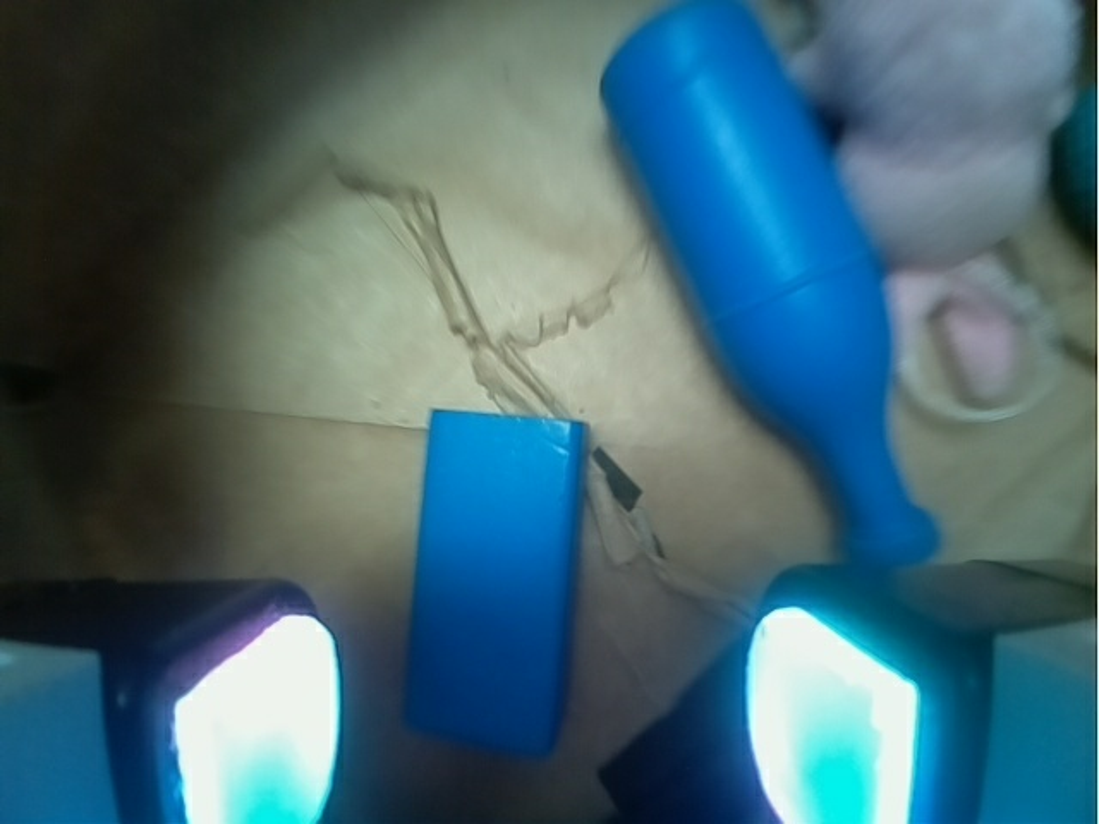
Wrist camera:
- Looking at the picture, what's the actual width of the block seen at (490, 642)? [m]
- ~0.031 m
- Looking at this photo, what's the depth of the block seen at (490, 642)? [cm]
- ~11.1 cm
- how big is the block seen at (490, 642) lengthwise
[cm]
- ~6.6 cm
